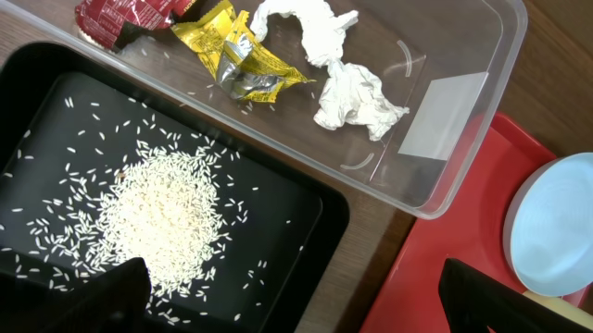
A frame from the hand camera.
> I need the distance between the fingertips and the red wrapper at (104, 15). I need it in cm.
approximately 22.9 centimetres
> do i go right to grab the yellow wrapper at (215, 36)? Yes or no?
no
> How far past the fingertips, in the pointing direction, is the yellow wrapper at (215, 36), in cm?
approximately 19.7 centimetres
> Give the vertical distance between the gripper's pointing direction and the yellow wrapper at (215, 36) in the hand-mounted camera view. I need it in cm.
6.1 centimetres up
